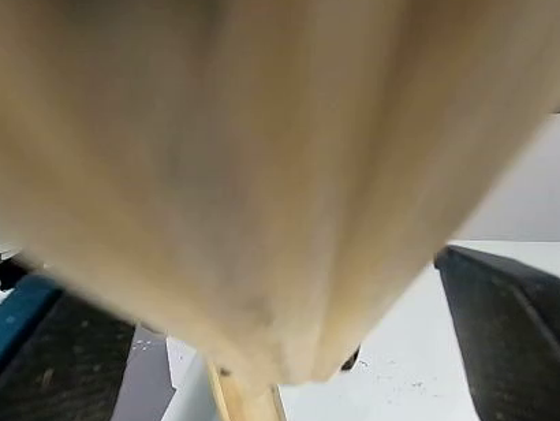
- sensor-to-point at <456, 300> distance (cm): 8.4
- d(the point at <49, 338>, the point at <429, 397>) (cm): 47.0
- the point at <167, 414> ↔ the point at <112, 356> distance (cm): 43.0
- extra camera distance the point at <167, 414> compared to the point at <109, 364> (cm): 37.2
- lens-to-point at <115, 391> distance (cm): 8.3
- real distance the point at <109, 364> to the point at <456, 300> (cm): 7.0
